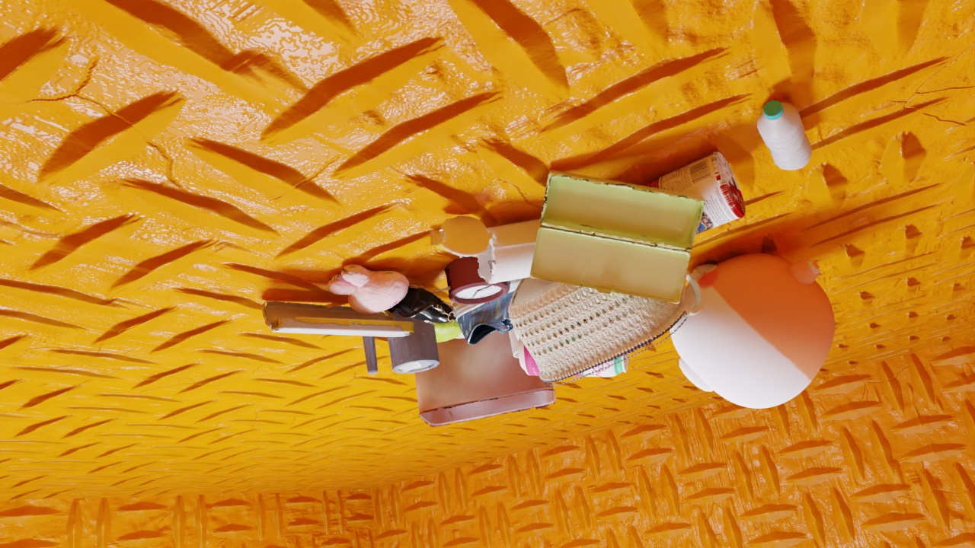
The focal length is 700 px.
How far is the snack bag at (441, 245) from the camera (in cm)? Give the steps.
Edges: (431, 229), (474, 256)
True span ≈ 6.8 cm
Apparent span = √((474 − 431)² + (256 − 229)²) = 51 px
Distance from the camera = focal length × true span / apparent span = 700 × 6.8 / 51 = 93.3 cm
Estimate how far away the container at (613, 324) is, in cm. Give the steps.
Edges: (509, 309), (686, 315)
True span ≈ 24.5 cm
Apparent span = √((686 − 509)² + (315 − 309)²) = 177 px
Distance from the camera = focal length × true span / apparent span = 700 × 24.5 / 177 = 96.9 cm
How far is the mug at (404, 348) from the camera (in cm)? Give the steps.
Edges: (363, 344), (437, 344)
True span ≈ 12.3 cm
Apparent span = 437 − 363 = 74 px
Distance from the camera = focal length × true span / apparent span = 700 × 12.3 / 74 = 116.4 cm
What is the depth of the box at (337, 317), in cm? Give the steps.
Edges: (263, 316), (413, 325)
True span ≈ 22.5 cm
Apparent span = √((413 − 263)² + (325 − 316)²) = 150 px
Distance from the camera = focal length × true span / apparent span = 700 × 22.5 / 150 = 105.0 cm
